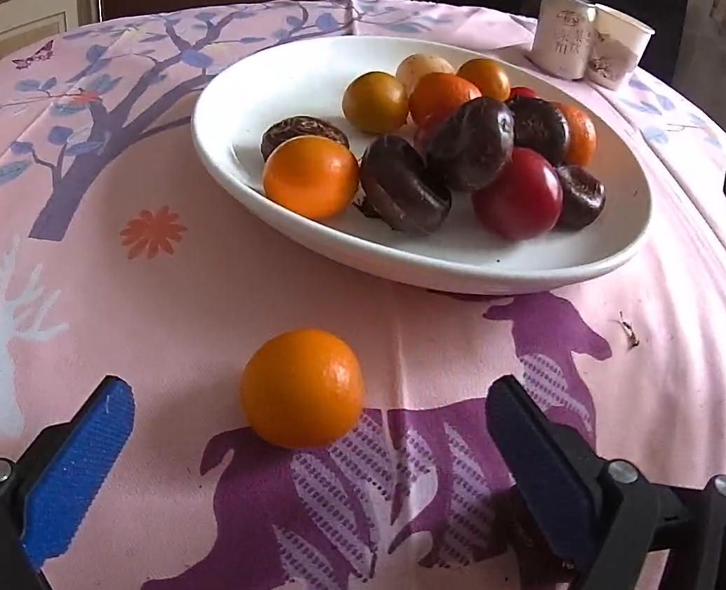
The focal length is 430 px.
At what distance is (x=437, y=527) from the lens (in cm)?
11.9

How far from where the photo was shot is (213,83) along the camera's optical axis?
209 mm

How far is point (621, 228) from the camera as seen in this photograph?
184 millimetres

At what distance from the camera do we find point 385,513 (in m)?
0.121

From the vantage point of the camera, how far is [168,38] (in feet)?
1.150

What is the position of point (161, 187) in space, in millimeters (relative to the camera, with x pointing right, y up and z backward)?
(-103, 55, -200)

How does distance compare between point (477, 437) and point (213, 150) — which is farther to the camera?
point (213, 150)

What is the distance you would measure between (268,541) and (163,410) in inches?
2.21

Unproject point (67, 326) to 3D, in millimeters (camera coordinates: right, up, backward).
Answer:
(-116, -15, -143)

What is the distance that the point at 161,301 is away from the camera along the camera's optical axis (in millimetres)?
158

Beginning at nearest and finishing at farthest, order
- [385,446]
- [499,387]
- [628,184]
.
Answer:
1. [499,387]
2. [385,446]
3. [628,184]

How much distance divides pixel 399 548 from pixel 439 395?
0.055 m

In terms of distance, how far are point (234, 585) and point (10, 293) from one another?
0.506ft

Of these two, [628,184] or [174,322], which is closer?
[174,322]

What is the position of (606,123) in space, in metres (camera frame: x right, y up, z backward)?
(0.167, 0.108, -0.239)

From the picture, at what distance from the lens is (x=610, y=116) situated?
330 mm

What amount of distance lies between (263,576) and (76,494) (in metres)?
0.060

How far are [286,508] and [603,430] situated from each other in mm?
118

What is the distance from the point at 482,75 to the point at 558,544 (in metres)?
0.251

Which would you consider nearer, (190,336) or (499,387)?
(499,387)

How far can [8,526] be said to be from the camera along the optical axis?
1.79 inches

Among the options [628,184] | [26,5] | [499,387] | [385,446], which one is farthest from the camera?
[26,5]

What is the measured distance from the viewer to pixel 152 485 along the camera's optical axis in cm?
11.4
